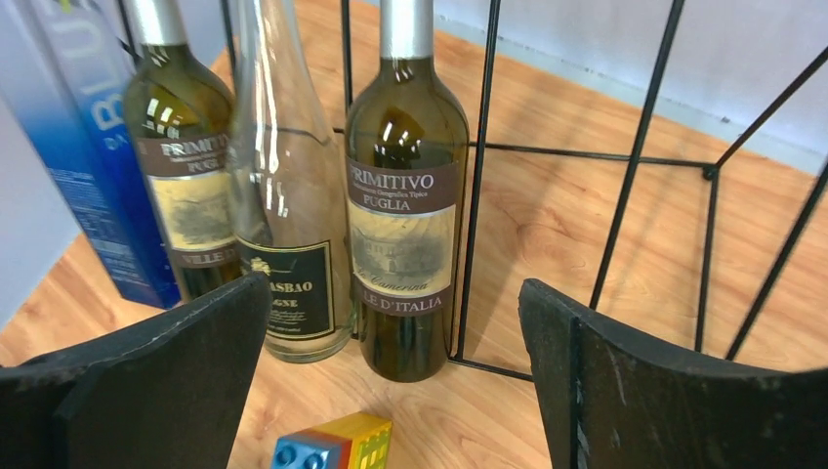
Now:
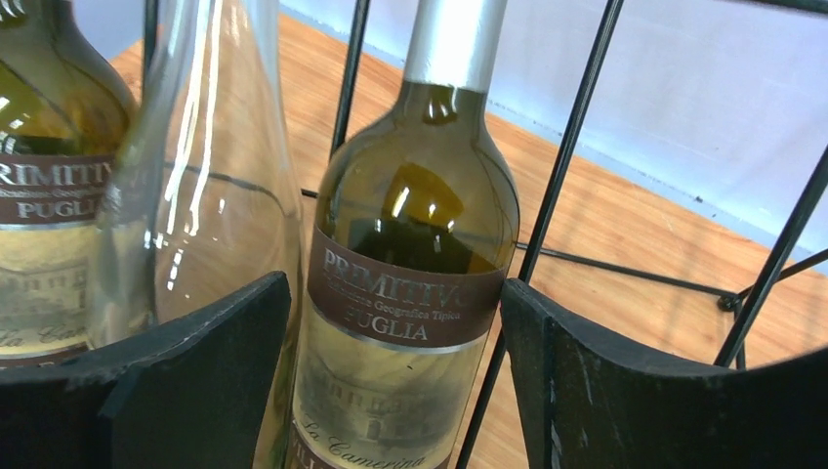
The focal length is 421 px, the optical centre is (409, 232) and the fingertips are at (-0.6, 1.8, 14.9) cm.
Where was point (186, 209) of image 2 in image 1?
[269, 153]
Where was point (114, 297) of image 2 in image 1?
[243, 214]
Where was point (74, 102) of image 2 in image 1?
[200, 101]
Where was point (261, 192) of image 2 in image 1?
[308, 136]
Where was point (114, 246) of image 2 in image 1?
[238, 183]
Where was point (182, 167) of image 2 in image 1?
[261, 128]
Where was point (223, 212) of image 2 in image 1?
[289, 152]
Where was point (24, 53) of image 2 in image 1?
[171, 78]
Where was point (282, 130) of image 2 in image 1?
[314, 95]
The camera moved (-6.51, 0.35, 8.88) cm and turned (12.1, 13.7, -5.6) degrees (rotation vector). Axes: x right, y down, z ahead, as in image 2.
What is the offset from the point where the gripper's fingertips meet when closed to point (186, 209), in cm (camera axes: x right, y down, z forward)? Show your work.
Match in image 1: (269, 153)
Lens distortion: small
Without the rotation = (269, 153) rotated by (-12.1, -13.7, 5.6) degrees = (155, 220)
Disparity in x = 155 − 186 = -31 px
Pixels from centre = 155 − 409 = -254 px
Depth = (focal length × move right − pixels from centre × move ahead) ÷ disparity = (421 × (-6.51) − (-254) × 8.88) ÷ (-31) = (-2740.71 − (-2255.52)) ÷ (-31) = -485.19 ÷ (-31) = 15.7 cm
Right of the camera = (x − centre x) × depth ÷ focal length = (186 − 409) × 15.7 ÷ 421 = -8.3 cm
Down from the camera = (y − centre y) × depth ÷ focal length = (209 − 232) × 15.7 ÷ 421 = -0.9 cm
From the fingertips = (right, down, depth) − fingertips = (-8.3, -0.9, 15.7) − (-0.6, 1.8, 14.9) = (-7.7, -2.7, 0.8) cm
Between the fingers? no
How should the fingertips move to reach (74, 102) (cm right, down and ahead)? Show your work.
Match in image 1: (200, 101)
Lens distortion: small
Without the rotation = (200, 101) rotated by (-12.1, -13.7, 5.6) degrees = (82, 154)
Disparity in y = 154 − 102 = 52 px
Pixels from centre = 154 − 232 = -78 px
Depth = (focal length × move down − pixels from centre × move ahead) ÷ disparity = (421 × 0.35 − (-78) × 8.88) ÷ 52 = (147.35 − (-692.64)) ÷ 52 = 839.99 ÷ 52 = 16.2 cm
Right of the camera ≈ -13.1 cm
Down from the camera ≈ -5.1 cm
From the fingertips = (right, down, depth) − fingertips = (-13.1, -5.1, 16.2) − (-0.6, 1.8, 14.9) = (-12.5, -6.9, 1.3) cm
Between the fingers? no
